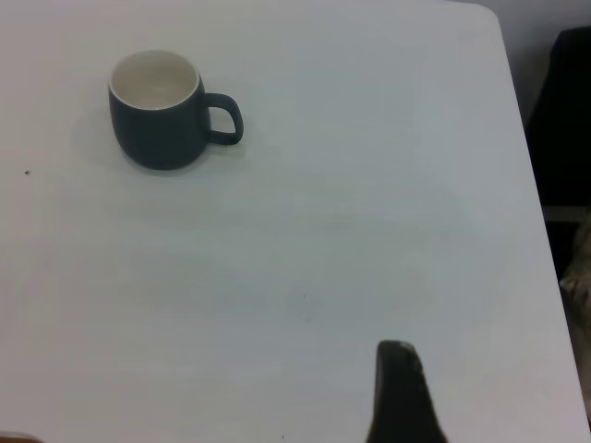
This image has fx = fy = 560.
Do you think the spot at pixel x=232, y=118 or the spot at pixel x=473, y=402 is closer to the camera?
the spot at pixel x=473, y=402
Give me the range from the camera to the spot at pixel x=384, y=249. A rough figure will do.
approx. 523 millimeters
Give me the depth of the spot at pixel x=268, y=144. A rough figure will do.
approx. 574 millimeters
Nearer to camera: the spot at pixel x=206, y=205, or the spot at pixel x=316, y=385?
the spot at pixel x=316, y=385
